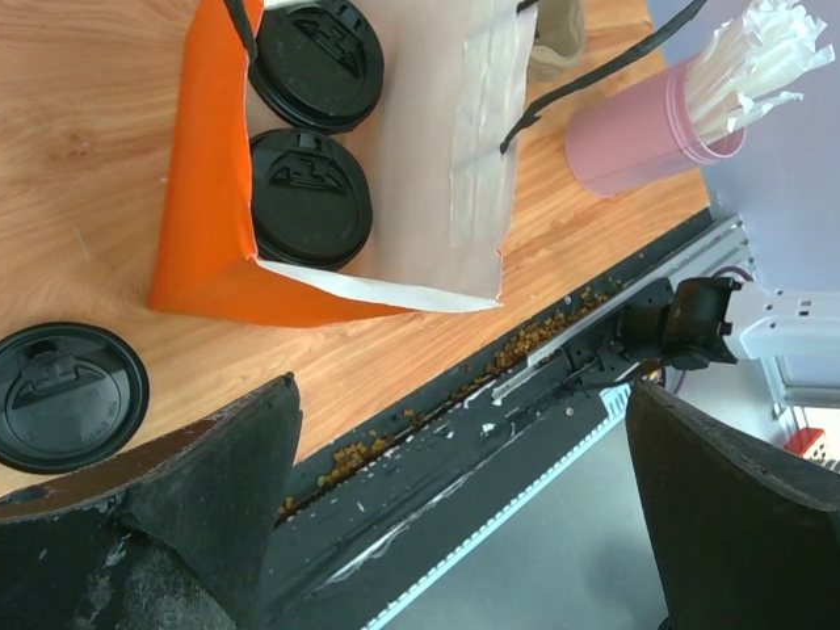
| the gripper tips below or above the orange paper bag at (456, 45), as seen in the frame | below |
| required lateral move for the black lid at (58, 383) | left |
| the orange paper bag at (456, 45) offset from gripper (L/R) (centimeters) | 0.6 left |
